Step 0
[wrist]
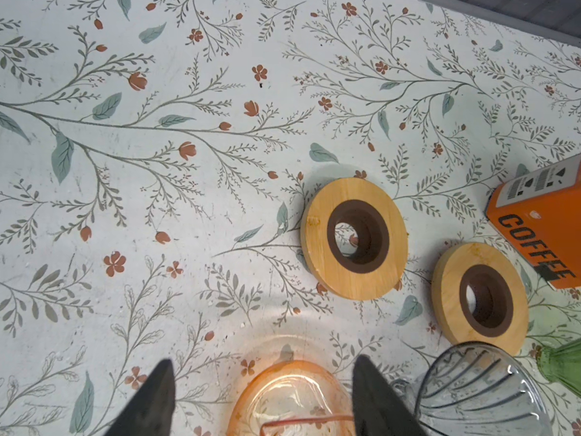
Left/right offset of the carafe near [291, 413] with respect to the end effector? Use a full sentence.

The side offset from the fingertips to the carafe near [291, 413] works out to 25 mm right.

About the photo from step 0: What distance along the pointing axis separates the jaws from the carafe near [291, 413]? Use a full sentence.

The approach depth from the fingertips to the carafe near [291, 413] is about 98 mm.

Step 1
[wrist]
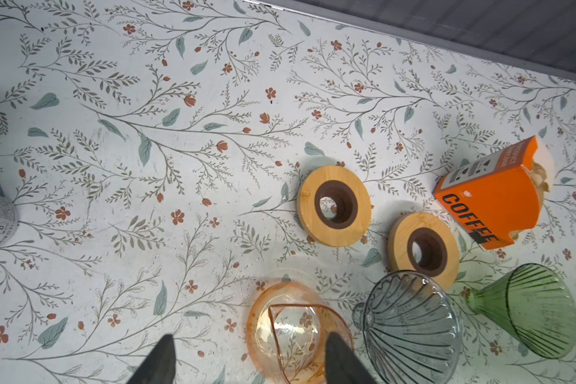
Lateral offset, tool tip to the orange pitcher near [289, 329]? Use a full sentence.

The lateral offset of the orange pitcher near [289, 329] from the gripper fingertips is 52 mm right.

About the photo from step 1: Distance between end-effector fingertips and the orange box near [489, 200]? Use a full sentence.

From the fingertips, the distance to the orange box near [489, 200] comes to 409 mm.

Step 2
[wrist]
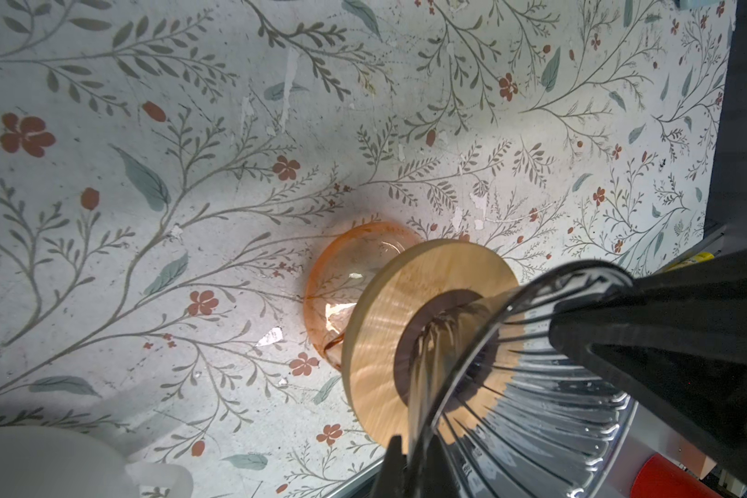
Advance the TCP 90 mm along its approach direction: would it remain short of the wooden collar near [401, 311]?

no

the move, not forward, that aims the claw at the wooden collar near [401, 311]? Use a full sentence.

To center the wooden collar near [401, 311] on the tool axis, the gripper moves 3 mm left and 17 mm up.

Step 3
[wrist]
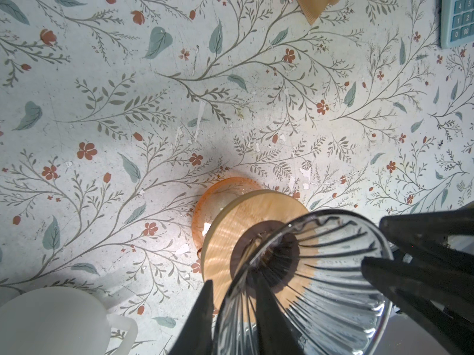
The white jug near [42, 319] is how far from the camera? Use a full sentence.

The depth at the white jug near [42, 319] is 163 mm.

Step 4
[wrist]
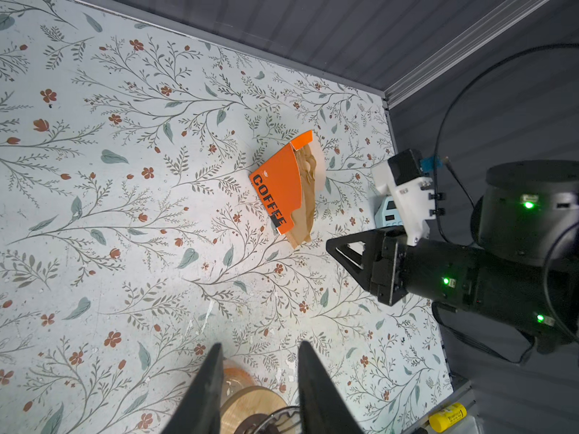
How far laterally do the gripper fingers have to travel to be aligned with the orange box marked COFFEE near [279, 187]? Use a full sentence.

I need to move sideways to line up with the orange box marked COFFEE near [279, 187], and the move is 34 mm right.

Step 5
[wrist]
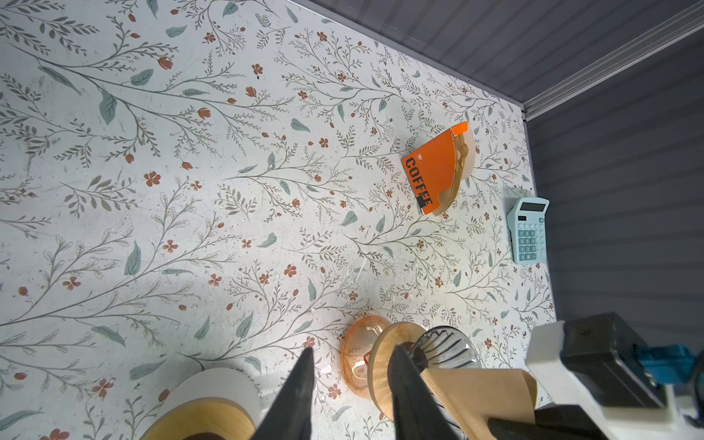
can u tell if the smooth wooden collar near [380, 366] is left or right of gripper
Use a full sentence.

Compared with the jaws, the smooth wooden collar near [380, 366] is off to the right.

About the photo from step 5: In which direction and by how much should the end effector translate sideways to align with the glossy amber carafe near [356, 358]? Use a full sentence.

The TCP must translate sideways to align with the glossy amber carafe near [356, 358], by 8 mm right.

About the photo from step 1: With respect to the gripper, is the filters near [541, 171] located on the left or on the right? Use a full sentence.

Relative to my fingers, the filters near [541, 171] are on my right.

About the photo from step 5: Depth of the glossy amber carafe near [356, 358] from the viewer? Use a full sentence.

From where the picture was taken, the glossy amber carafe near [356, 358] is about 349 mm away.

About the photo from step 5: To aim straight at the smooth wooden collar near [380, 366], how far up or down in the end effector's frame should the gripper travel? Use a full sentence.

From the hand camera's perspective, the smooth wooden collar near [380, 366] is offset from the gripper centerline by 174 mm down.

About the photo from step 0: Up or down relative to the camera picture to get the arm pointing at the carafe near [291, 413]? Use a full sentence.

To face the carafe near [291, 413] head-on, the arm should shift in its camera frame down.

